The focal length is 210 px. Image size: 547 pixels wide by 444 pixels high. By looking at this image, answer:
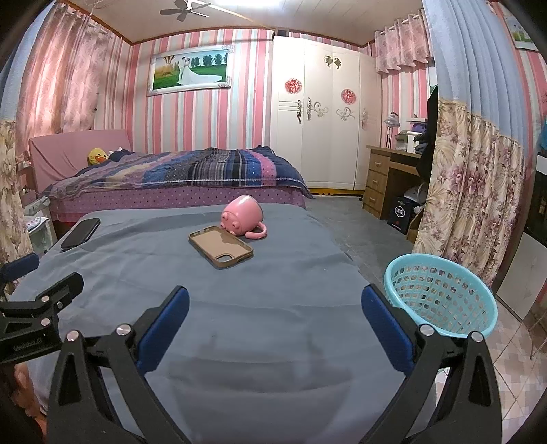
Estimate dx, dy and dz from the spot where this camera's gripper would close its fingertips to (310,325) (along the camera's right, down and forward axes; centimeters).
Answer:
(4.3, 8.6, 10.2)

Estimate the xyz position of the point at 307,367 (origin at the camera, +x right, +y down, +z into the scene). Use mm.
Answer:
(35, 148, 178)

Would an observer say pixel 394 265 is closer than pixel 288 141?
Yes

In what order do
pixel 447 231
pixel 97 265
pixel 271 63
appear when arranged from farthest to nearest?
pixel 271 63 → pixel 447 231 → pixel 97 265

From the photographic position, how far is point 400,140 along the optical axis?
1.937 meters

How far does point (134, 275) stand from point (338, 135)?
8.924ft

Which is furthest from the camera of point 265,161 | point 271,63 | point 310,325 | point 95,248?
point 271,63

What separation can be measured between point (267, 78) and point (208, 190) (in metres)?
2.423

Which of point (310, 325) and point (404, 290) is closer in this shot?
point (310, 325)

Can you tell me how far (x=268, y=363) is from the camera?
18.3 cm

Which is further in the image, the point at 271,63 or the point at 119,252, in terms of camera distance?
the point at 271,63

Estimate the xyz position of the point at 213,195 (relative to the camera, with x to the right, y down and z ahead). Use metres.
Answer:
(-0.352, -0.163, 1.176)

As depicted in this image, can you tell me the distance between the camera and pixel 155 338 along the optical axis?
0.067 meters

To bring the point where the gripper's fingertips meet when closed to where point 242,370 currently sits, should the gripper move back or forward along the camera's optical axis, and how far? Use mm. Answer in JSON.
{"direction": "forward", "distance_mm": 43}

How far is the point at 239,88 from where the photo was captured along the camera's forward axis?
2.583 m

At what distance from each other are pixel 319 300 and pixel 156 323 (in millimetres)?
238

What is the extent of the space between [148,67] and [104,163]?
184.7 centimetres

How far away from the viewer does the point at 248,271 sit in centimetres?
33.0

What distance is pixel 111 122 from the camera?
2.126m

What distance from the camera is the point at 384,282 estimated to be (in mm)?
304

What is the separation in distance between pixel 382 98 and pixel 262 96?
1758mm

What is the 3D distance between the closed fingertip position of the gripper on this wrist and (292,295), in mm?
166

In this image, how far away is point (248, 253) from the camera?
0.361 metres

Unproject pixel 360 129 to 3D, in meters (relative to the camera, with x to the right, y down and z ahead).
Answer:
(1.169, -1.271, 2.470)

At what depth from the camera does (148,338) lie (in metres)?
0.062

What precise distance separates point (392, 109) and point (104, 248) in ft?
10.320

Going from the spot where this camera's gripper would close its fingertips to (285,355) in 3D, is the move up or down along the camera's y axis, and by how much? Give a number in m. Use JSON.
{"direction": "down", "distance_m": 0.103}
